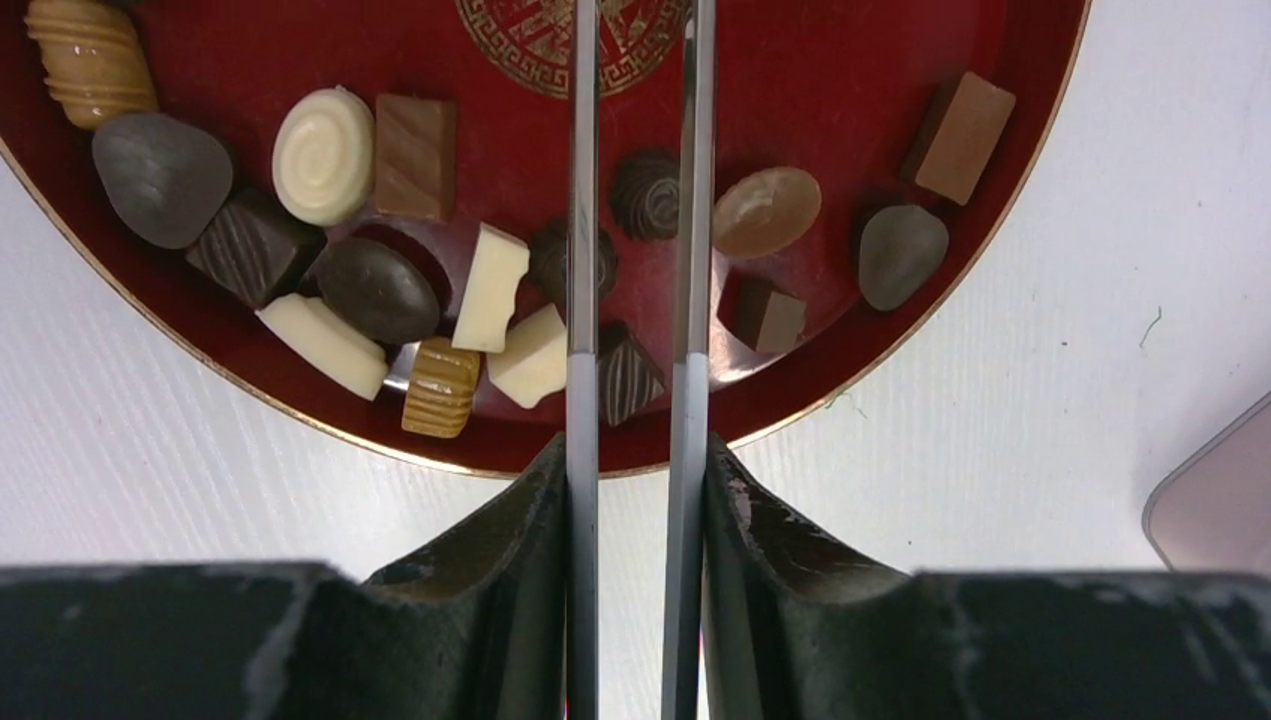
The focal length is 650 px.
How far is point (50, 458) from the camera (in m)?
0.206
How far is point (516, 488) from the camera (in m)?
0.107
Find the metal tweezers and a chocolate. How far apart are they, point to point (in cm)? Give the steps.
Metal tweezers: pixel (690, 381), depth ≈ 11.4 cm
Chocolate: pixel (165, 165), depth ≈ 16.8 cm
Offset across the image ≈ 14.4 cm
Depth offset = 16.8 - 11.4 = 5.4 cm
Straight-line distance = √(offset across the image² + depth offset²) = √(14.4² + 5.4²) = 15.4 cm
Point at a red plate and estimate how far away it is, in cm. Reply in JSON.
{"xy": [832, 66], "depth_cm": 20.6}
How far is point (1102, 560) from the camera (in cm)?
29.2
